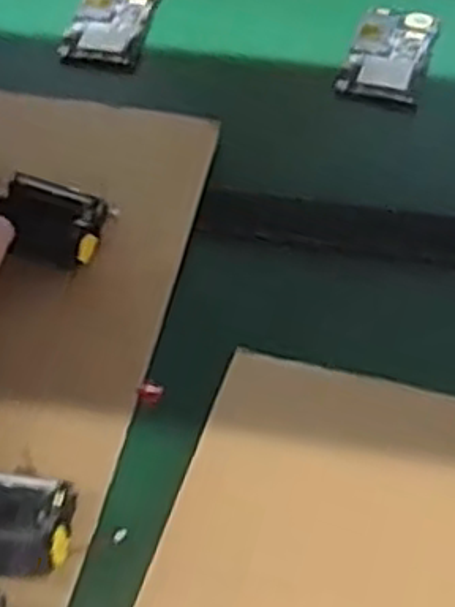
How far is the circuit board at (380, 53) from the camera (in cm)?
79.4
